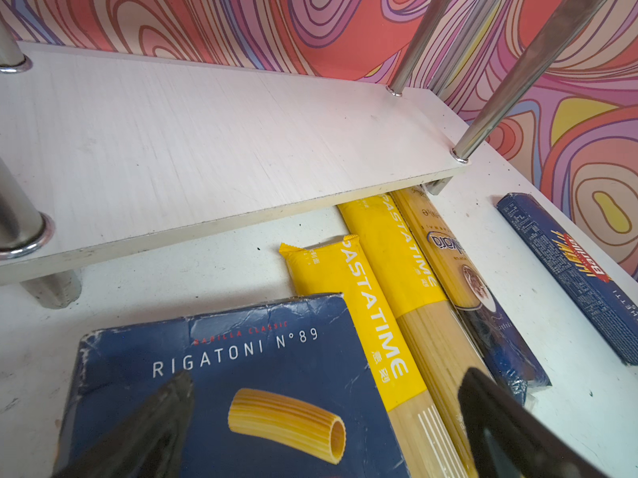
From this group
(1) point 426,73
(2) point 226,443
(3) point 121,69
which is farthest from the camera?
(1) point 426,73

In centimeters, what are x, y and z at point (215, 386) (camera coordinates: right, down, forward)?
(-5.1, 6.8, 13.5)

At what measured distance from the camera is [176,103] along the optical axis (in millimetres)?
248

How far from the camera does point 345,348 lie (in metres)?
0.168

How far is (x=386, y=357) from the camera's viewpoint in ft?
0.709

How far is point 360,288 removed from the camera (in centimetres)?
24.2

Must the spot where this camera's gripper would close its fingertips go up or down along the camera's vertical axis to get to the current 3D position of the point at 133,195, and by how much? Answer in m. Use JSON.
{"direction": "up", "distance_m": 0.076}

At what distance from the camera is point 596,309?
0.372m

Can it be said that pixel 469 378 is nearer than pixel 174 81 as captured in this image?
Yes

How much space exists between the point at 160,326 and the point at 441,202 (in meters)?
0.411

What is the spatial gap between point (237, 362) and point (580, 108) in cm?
79.9

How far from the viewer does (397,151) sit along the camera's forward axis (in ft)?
1.107

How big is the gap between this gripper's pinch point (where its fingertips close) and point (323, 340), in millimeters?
72

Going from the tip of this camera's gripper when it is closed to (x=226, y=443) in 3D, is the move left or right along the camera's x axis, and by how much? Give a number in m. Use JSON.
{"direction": "left", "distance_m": 0.043}

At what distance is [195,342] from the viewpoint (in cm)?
14.1

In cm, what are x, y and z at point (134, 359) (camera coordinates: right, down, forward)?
(-8.5, 5.2, 12.7)

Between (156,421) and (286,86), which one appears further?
(286,86)

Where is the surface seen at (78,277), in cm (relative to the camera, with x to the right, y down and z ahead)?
(-17.1, 2.6, 19.6)

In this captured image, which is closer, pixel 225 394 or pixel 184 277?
pixel 225 394

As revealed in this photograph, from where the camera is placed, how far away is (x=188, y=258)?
238mm

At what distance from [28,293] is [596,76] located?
2.962 feet

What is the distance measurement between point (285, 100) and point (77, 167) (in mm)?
213

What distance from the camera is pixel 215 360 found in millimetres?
141

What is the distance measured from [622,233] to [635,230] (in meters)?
0.018

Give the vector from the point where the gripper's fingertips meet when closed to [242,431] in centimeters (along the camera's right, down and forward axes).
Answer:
(-3.7, 3.6, 3.4)

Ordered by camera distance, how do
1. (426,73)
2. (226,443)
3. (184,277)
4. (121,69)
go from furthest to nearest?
(426,73) > (121,69) > (184,277) > (226,443)

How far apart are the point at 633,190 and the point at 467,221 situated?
0.411 metres
